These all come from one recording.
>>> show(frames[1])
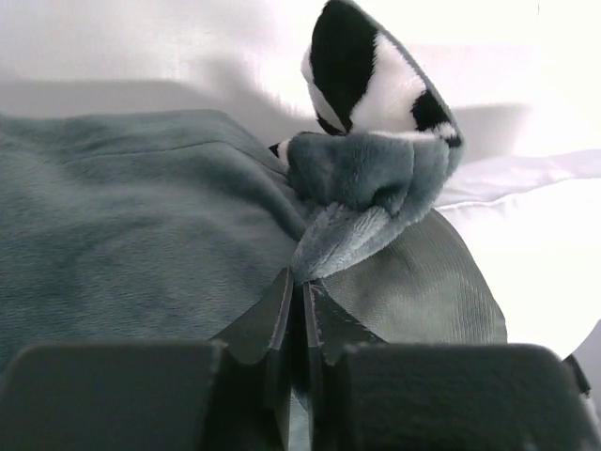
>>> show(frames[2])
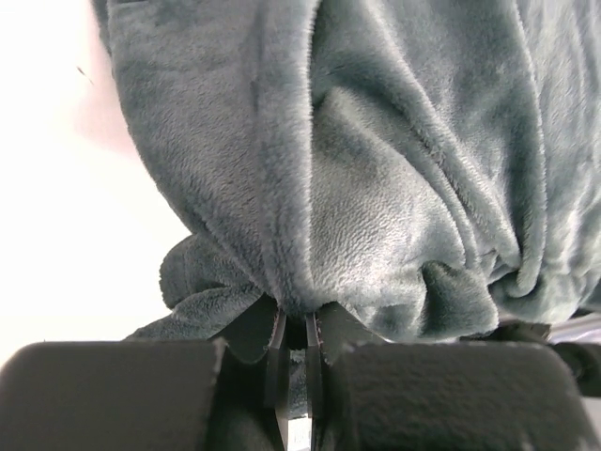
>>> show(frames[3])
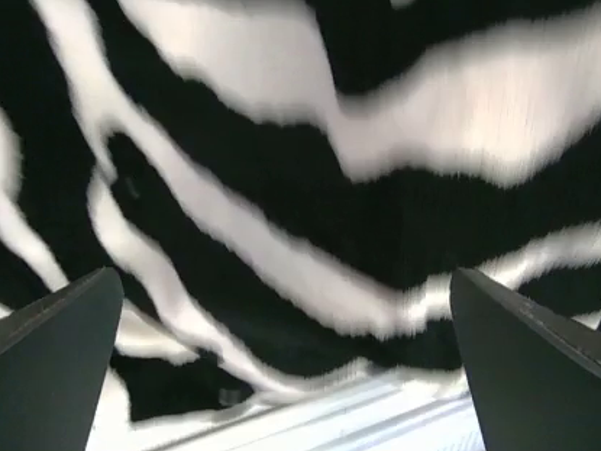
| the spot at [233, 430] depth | 43 cm. |
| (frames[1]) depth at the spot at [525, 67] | 39 cm. |
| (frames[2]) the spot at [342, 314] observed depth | 9 cm. |
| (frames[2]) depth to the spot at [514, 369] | 3 cm. |
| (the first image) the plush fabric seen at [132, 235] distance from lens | 16 cm. |
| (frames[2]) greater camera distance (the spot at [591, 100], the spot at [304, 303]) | The spot at [591, 100]. |
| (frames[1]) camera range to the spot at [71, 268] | 15 cm. |
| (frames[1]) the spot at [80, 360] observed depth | 3 cm. |
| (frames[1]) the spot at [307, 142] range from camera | 15 cm. |
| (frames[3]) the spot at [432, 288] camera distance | 29 cm. |
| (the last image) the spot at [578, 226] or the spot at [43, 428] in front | The spot at [43, 428]. |
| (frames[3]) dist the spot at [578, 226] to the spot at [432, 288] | 8 cm. |
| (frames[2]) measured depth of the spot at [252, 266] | 11 cm. |
